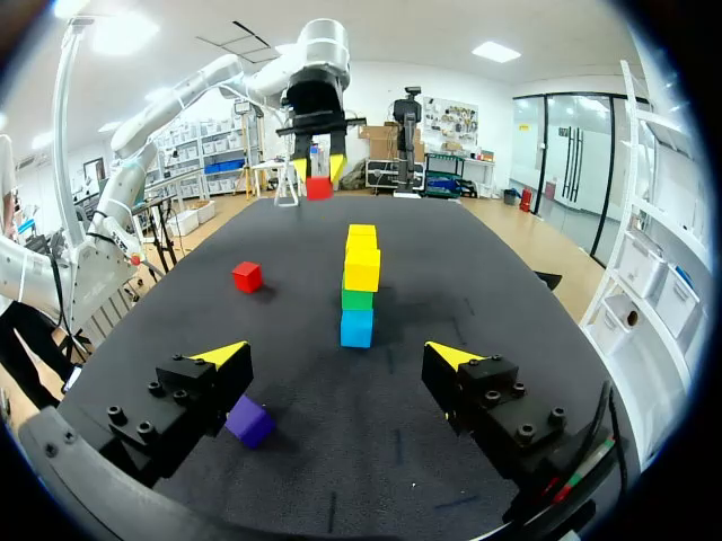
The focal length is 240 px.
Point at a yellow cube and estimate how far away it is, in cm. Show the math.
Location: (362, 267)
Edge pixels: (362, 249), (362, 290)
Size in pixels = 290 - 249 = 41 px
True size ~ 3.6 cm
Depth = focal length * true size / size in pixels = 240 * 3.6 / 41 = 21.1 cm
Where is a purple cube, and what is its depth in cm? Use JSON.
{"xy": [249, 422], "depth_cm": 12.8}
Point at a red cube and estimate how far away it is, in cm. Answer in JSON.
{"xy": [246, 275], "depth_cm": 29.8}
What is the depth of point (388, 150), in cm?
368.5
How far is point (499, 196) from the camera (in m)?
4.102
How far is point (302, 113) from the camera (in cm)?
29.8
